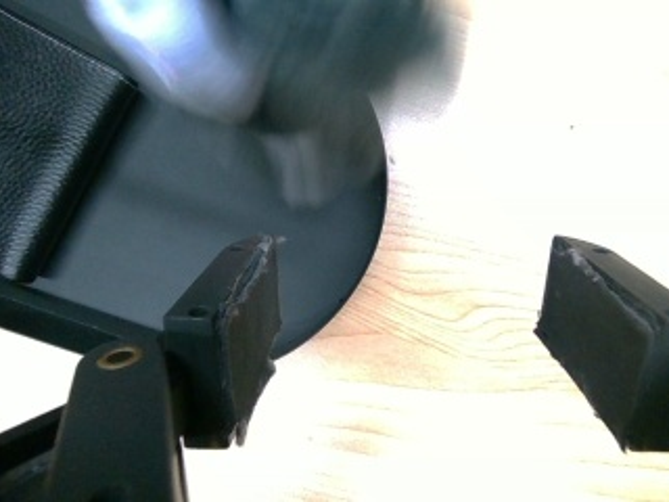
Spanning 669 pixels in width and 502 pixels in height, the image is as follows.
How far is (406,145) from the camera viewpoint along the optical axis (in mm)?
208

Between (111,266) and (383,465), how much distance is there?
15.1 cm

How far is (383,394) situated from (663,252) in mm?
146

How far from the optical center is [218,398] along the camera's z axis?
0.241ft

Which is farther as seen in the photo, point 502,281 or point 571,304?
point 502,281

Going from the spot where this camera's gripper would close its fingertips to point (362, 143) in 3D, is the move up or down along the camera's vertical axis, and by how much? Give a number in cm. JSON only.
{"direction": "up", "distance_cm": 5.5}

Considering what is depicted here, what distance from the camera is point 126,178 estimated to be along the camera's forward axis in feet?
0.696

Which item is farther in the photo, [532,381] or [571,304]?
[532,381]

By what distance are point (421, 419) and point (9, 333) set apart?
0.189 metres

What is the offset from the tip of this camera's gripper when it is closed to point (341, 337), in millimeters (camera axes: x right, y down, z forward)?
(-15, 33, 94)

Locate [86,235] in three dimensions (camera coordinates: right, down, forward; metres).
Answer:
(-0.110, -0.007, 0.212)

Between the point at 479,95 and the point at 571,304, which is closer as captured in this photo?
the point at 571,304

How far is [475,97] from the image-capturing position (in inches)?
8.13

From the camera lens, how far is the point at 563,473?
19.6 cm

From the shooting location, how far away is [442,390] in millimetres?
202

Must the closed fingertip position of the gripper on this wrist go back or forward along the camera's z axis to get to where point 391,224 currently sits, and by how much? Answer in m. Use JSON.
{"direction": "forward", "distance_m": 0.095}

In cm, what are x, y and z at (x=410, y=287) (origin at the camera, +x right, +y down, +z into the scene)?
(3.5, 1.7, 20.5)

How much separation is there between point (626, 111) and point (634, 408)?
184mm

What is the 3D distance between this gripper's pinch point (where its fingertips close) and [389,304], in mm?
96

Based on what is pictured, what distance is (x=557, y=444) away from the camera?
0.647ft

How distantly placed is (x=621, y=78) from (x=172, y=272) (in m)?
0.227

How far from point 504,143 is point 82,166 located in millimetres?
188

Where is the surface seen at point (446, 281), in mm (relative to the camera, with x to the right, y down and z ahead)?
(51, 14, 204)

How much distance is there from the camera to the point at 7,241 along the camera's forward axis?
0.659ft

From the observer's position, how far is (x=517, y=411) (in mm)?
199
